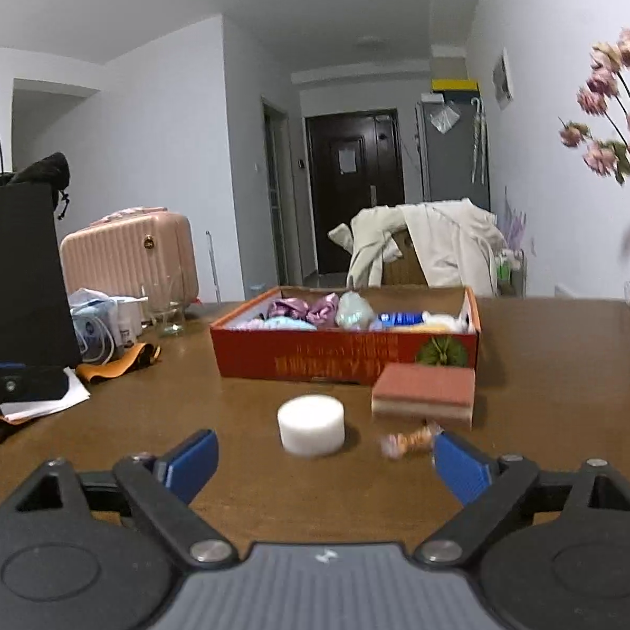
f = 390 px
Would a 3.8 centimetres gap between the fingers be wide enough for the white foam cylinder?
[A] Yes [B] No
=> B
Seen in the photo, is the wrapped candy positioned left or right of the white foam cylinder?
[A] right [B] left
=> A
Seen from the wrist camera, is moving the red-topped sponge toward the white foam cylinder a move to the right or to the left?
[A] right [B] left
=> B
